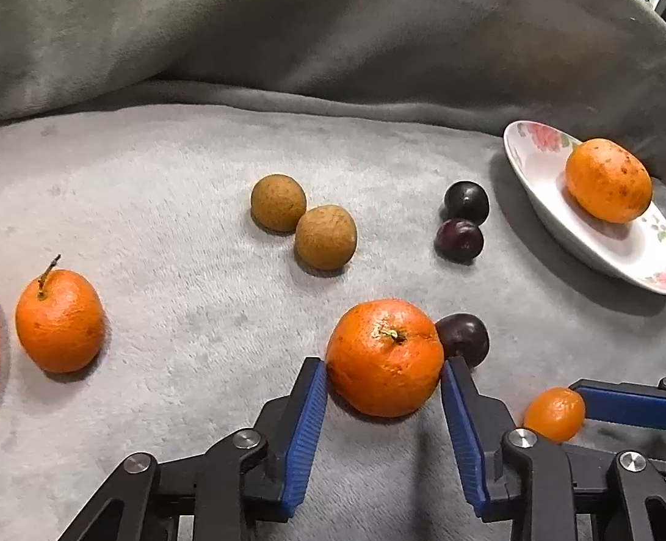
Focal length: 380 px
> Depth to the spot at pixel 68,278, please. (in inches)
4.3 in
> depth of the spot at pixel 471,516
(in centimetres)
10.4 cm
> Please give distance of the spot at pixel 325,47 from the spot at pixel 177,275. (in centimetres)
18.5 cm
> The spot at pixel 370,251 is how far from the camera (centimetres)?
17.6 cm
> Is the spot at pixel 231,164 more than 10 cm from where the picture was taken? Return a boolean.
true
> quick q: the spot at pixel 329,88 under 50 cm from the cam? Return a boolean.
true
